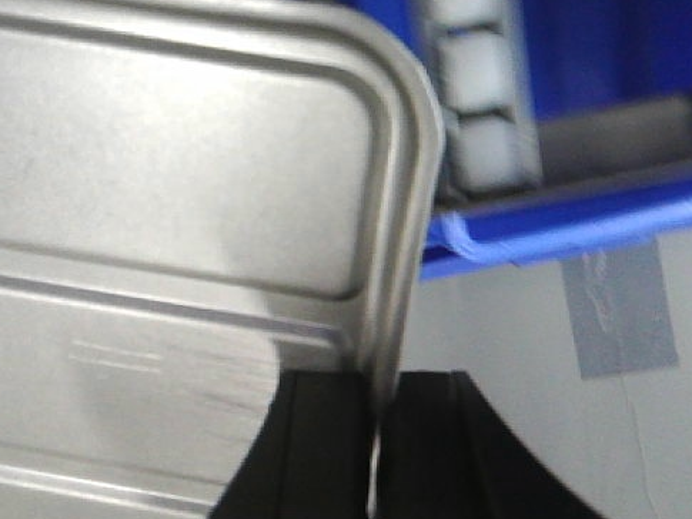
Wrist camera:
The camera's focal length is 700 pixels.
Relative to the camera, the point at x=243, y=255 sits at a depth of 13 centimetres.
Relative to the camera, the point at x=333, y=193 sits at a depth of 12 centimetres.
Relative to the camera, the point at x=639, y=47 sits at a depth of 71 centimetres.
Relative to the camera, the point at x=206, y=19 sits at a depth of 12 centimetres.
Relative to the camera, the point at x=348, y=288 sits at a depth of 13 centimetres.
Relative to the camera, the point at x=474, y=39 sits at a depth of 29 centimetres.
